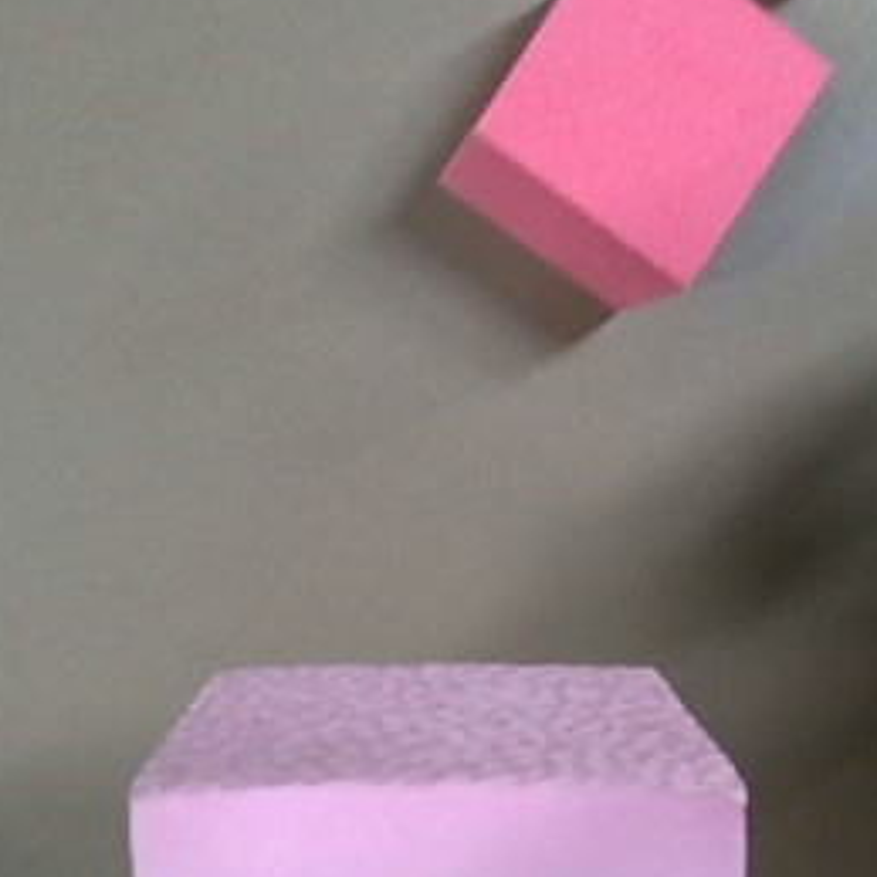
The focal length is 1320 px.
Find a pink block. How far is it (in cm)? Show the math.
Position in the image: (658, 89)
Endpoints: (532, 44), (751, 191)
Span in the image = √((751 - 532)² + (191 - 44)²) = 264 px
Real span ≈ 5.8 cm
Distance from the camera = focal length × real span / span in the image = 1320 × 5.8 / 264 = 29.0 cm
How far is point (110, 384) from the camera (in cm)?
33.2
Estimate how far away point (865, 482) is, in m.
0.38
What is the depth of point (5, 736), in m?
0.34
